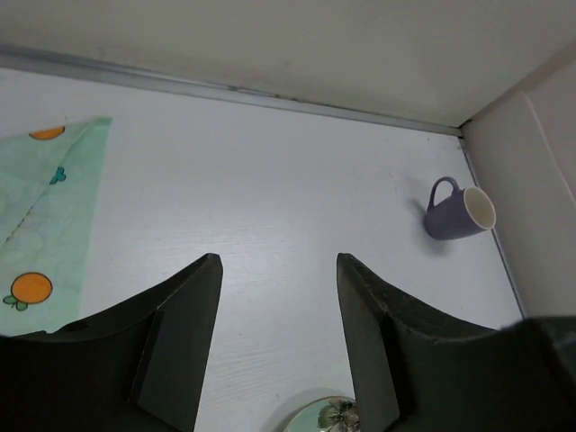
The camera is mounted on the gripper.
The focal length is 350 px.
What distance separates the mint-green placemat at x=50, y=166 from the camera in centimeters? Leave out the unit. 41.5
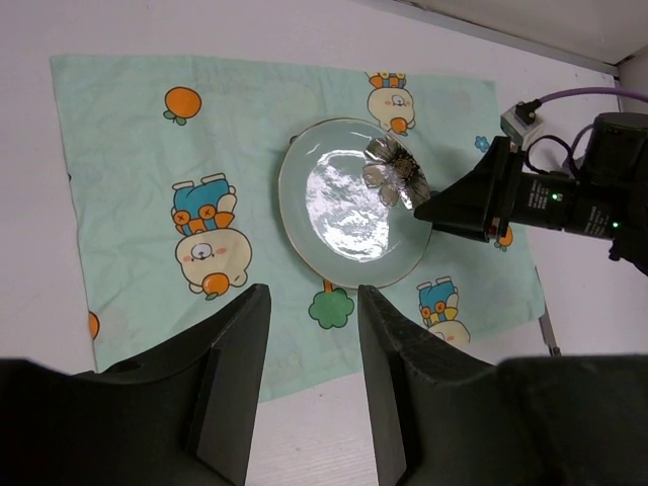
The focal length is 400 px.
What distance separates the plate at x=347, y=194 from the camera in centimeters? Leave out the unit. 45.8
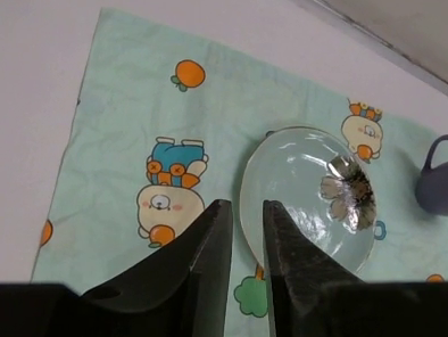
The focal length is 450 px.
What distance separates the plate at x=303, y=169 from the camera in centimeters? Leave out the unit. 55.8
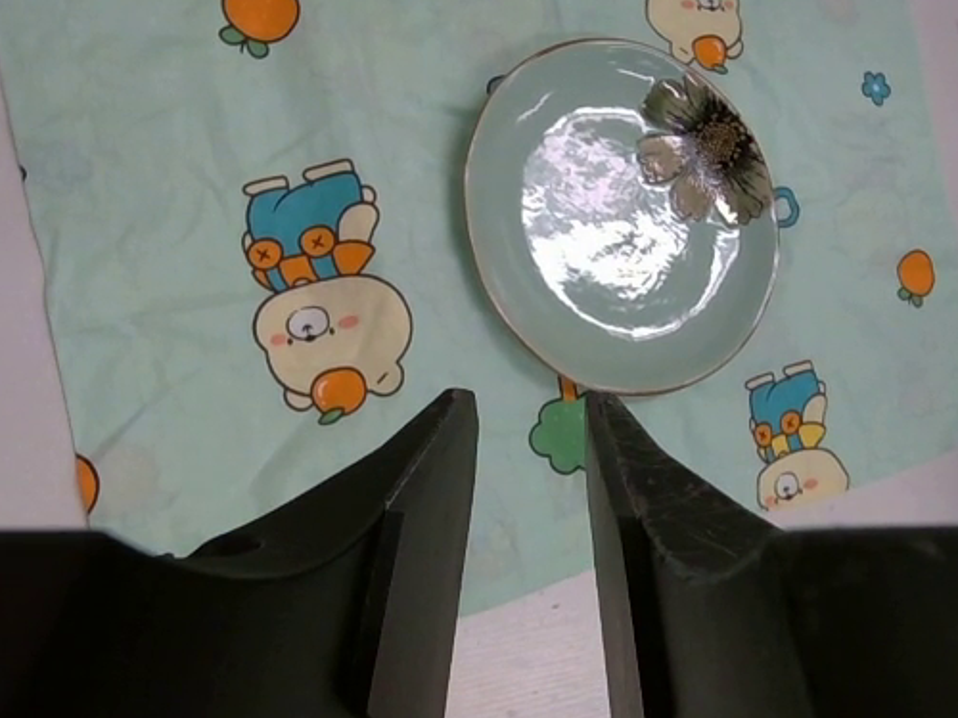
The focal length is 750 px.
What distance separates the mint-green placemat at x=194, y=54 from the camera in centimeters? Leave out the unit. 34.2
